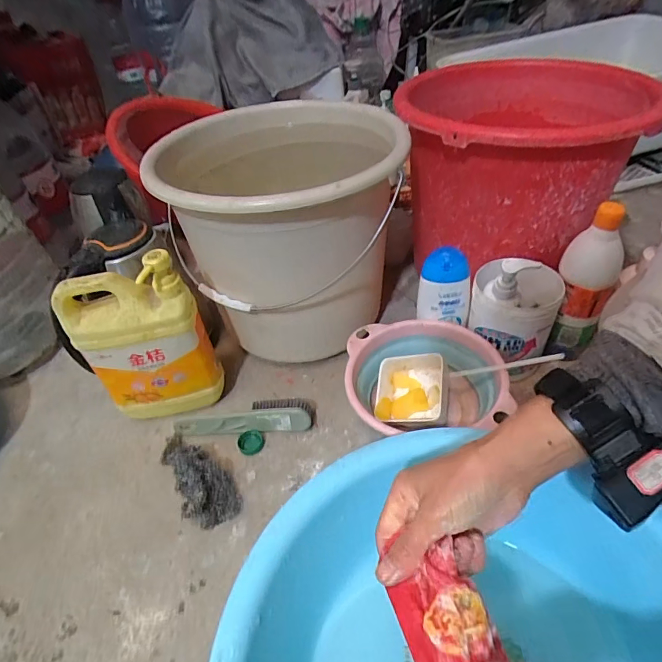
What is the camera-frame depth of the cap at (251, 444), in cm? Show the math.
Edge pixels: (237, 443), (265, 443)
True size parallel to the image plane: about 3.6 cm
Apparent size = 265 - 237 = 28 px
Focal length: about 440 px
Depth = focal length * true size / apparent size = 440 * 3.6 / 28 = 56.6 cm
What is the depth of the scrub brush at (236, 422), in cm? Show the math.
Edge pixels: (176, 421), (315, 415)
True size parallel to the image plane: about 18.4 cm
Apparent size = sqrt((315 - 176)^2 + (421 - 415)^2) = 139 px
Depth = focal length * true size / apparent size = 440 * 18.4 / 139 = 58.2 cm
